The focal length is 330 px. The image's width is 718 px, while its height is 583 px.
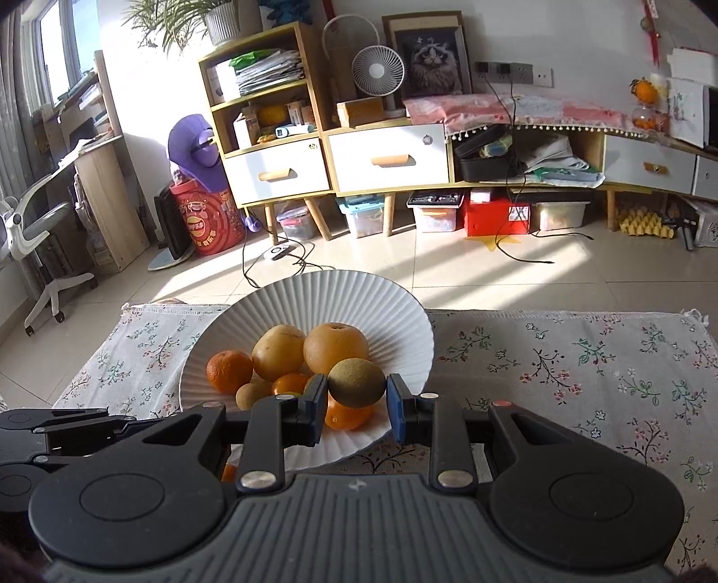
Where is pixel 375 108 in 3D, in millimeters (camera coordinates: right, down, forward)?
(61, -608, 909)

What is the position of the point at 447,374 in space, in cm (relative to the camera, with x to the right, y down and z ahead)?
(7.3, 5.6, 25.7)

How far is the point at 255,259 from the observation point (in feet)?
3.929

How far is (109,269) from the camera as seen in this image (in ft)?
4.863

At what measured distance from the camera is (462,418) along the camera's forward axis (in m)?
0.085

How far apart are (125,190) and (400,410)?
201.3 centimetres

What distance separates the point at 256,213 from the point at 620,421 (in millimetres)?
1287

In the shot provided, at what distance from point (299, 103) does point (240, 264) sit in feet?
2.080

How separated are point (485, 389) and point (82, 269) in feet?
7.107

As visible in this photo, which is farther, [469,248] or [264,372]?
[469,248]

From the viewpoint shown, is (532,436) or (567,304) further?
(567,304)

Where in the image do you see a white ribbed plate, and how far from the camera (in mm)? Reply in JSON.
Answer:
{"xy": [314, 296], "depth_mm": 323}

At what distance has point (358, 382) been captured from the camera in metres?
0.136

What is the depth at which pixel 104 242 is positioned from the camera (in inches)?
54.48

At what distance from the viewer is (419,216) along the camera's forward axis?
1.103 metres

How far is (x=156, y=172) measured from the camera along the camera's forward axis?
4.664ft

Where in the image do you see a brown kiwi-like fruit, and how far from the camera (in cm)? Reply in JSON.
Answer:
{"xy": [357, 382], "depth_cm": 13.6}

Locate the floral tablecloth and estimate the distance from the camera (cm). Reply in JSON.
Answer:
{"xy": [561, 368], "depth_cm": 23.6}

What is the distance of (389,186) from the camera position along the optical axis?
40.15 inches

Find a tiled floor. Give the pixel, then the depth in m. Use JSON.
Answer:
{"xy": [494, 269], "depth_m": 0.910}
